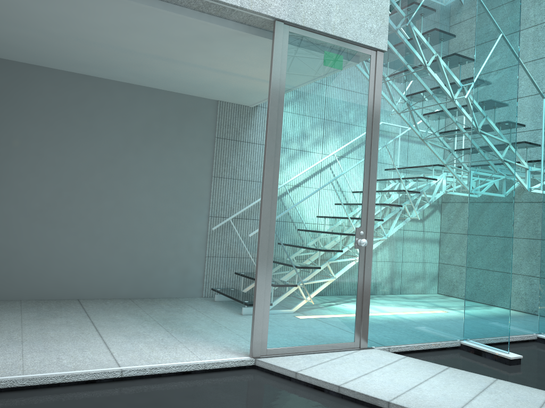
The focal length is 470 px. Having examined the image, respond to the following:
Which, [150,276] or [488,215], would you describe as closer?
[488,215]

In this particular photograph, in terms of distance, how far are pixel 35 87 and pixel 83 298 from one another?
6.19 feet

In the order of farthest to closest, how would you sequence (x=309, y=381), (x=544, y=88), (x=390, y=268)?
(x=544, y=88)
(x=390, y=268)
(x=309, y=381)

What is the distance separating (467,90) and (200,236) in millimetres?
2767

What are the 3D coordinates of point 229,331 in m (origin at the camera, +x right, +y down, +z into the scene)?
(-0.31, 1.03, 3.36)

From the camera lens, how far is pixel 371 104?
3.25 metres

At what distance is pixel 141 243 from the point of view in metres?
4.44

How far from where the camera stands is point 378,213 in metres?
3.25

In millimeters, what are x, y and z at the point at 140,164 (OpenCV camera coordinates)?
(-1243, -220, 4450)

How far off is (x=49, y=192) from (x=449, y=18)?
359 cm

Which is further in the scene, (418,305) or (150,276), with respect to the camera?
(150,276)

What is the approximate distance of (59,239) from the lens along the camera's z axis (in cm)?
410

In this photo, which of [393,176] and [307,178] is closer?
[307,178]

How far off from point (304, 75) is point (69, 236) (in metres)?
2.56

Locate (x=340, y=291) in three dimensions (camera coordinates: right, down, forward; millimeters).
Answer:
(444, 679, 3083)

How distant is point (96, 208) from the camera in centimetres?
425

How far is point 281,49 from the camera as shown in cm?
291

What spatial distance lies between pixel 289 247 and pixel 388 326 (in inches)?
38.8

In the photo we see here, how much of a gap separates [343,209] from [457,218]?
108cm

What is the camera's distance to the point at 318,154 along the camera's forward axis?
9.94ft

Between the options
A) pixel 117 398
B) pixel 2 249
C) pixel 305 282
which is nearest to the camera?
pixel 117 398

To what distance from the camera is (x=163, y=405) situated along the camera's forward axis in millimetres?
2142

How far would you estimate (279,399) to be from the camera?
7.58ft
